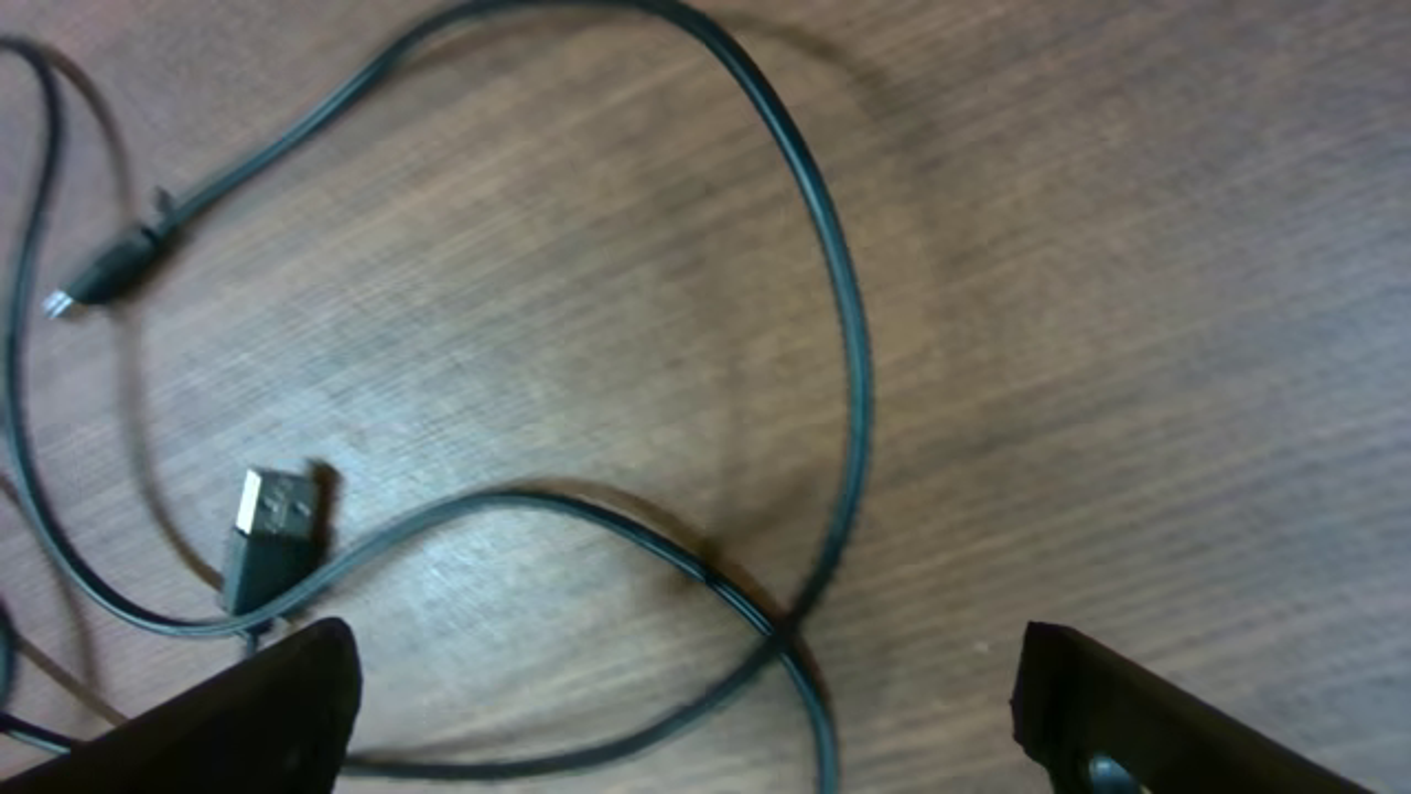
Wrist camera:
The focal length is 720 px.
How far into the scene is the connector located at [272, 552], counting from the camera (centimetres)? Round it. 15 centimetres
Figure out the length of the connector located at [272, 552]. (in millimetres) 27 millimetres
